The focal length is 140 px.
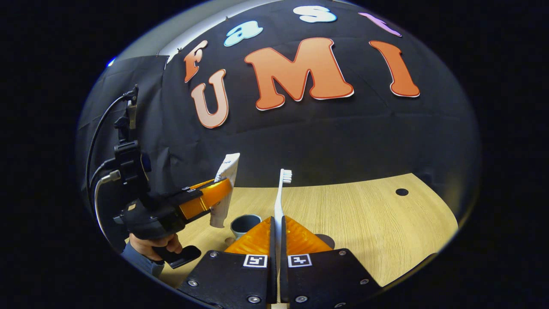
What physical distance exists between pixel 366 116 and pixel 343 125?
9.6 cm

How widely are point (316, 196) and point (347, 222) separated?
185 mm

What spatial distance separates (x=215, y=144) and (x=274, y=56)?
565 mm

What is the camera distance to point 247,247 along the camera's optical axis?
8.0 centimetres

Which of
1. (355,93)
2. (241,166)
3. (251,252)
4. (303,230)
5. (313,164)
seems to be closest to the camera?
(251,252)

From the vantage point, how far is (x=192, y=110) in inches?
26.31

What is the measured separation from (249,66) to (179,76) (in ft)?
2.12

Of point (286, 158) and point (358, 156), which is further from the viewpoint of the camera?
point (286, 158)

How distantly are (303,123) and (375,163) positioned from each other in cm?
33.3

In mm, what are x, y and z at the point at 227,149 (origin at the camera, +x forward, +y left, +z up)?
(670, 250, 52)

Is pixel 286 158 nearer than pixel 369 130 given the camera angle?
No

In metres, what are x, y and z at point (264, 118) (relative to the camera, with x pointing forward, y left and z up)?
(0.530, 0.046, 0.184)

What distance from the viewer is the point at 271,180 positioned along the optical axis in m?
0.64

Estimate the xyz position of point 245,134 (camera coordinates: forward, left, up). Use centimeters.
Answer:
(59.6, 13.9, 12.4)

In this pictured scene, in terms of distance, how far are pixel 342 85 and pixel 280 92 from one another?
229mm

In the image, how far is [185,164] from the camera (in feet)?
2.69

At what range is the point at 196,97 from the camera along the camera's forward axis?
62.6 cm

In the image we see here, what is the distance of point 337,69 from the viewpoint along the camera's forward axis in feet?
1.11

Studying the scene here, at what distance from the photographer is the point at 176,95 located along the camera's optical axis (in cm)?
66.6

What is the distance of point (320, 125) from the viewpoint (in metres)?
0.46

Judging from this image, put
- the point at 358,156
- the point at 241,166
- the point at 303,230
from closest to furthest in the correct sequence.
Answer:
the point at 303,230
the point at 358,156
the point at 241,166

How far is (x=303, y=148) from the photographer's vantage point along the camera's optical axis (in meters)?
0.52

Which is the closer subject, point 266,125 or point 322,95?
point 322,95
